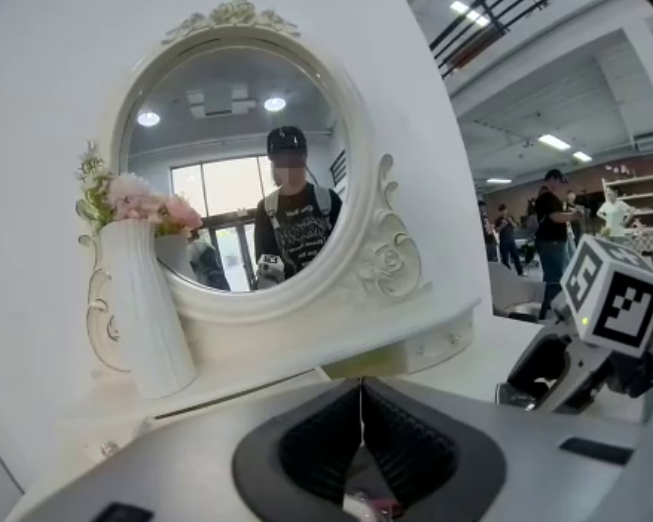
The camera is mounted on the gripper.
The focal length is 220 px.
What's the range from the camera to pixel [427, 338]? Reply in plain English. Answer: Somewhere near 32.9 centimetres.
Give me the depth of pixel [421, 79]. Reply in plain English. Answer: Estimated at 55.0 centimetres.
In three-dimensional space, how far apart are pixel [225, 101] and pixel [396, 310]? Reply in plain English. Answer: They're about 55.5 centimetres apart.
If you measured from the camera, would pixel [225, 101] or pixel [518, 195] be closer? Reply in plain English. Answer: Closer: pixel [225, 101]
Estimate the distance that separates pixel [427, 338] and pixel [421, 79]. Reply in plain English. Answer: About 73.8 centimetres apart.
